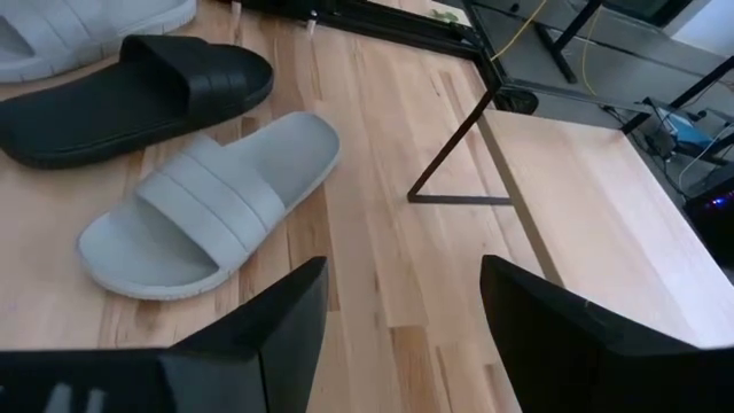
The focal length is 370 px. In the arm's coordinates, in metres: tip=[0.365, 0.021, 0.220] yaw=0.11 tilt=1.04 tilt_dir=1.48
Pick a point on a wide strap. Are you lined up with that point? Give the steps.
Wide strap: at (60, 24)
Going straight down, the gripper lands at: (290, 404)
Error right in the picture ≈ -0.263 m
Error up in the picture ≈ 0.291 m
Picture right, in the arm's axes = (cos(yaw), sin(yaw)) = (cos(0.11), sin(0.11)) = (0.994, 0.110)
Picture up, in the arm's axes = (-sin(yaw), cos(yaw)) = (-0.110, 0.994)
Move = error right × picture right + error up × picture up = -0.263 × (0.994, 0.110) + 0.291 × (-0.110, 0.994) = (-0.293, 0.260) m
New position = tip + move = (0.365, 0.021) + (-0.293, 0.260) = (0.072, 0.281) m
Distance to move = √((-0.293)² + 0.260²) = 0.392 m
Lined up (within 0.02 m)? 0.392 ≥ 0.02, so no
